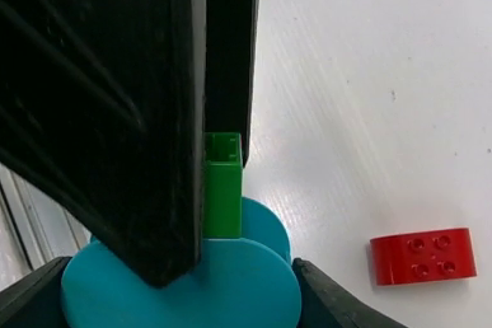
[request] If the lens is focused on the small dark green plastic brick located at (224, 155), should I tell the photographer to turn the focus farther or nearer to sharpen the red lego located at (427, 254)?
[reply] Farther.
[request] If you edit the photo so the red lego located at (427, 254) and the small dark green plastic brick located at (224, 155) trade places, would the small dark green plastic brick located at (224, 155) then be on the right or left of the red lego located at (427, 254)?
[reply] Right.
[request] A person stands in front of the camera, facing it. Which of their hands, right or left, is nearer to the red lego located at (427, 254)?
[reply] Left.
[request] If this photo were turned upside down, which would then appear lower in it: the small dark green plastic brick located at (224, 155) or the red lego located at (427, 254)?
[reply] The small dark green plastic brick.
